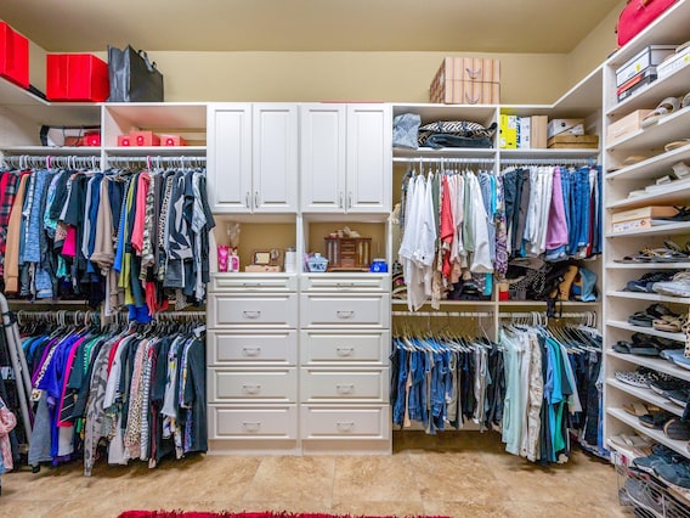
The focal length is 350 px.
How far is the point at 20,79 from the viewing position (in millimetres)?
2337

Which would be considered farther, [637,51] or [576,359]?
[576,359]

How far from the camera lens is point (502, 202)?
7.67 ft

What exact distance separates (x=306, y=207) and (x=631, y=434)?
234 cm

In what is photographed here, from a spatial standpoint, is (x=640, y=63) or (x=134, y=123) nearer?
(x=640, y=63)

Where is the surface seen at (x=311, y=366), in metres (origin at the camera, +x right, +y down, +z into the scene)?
(-0.22, 0.73, 2.42)

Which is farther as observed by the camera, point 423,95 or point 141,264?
point 423,95

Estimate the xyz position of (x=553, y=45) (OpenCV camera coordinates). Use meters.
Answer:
(1.72, -1.76, 2.89)

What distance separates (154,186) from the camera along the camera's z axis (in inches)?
88.7

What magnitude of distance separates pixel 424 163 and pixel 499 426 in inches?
75.9

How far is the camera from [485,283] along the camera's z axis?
2.39m

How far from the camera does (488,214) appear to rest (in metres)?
2.34

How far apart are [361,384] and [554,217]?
1704mm

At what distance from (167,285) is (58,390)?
942 mm

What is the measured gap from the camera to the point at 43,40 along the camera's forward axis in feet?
9.53

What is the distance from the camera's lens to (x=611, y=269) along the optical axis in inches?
78.4

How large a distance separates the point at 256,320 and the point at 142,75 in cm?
202

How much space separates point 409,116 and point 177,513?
2749 mm

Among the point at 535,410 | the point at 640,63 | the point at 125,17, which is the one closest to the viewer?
the point at 640,63

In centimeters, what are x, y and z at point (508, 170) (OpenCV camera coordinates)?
(113, -61, 243)

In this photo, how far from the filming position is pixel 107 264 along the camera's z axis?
2.24m

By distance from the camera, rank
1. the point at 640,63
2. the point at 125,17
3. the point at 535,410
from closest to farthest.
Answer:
1. the point at 640,63
2. the point at 535,410
3. the point at 125,17

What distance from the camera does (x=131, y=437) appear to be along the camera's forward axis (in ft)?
7.27
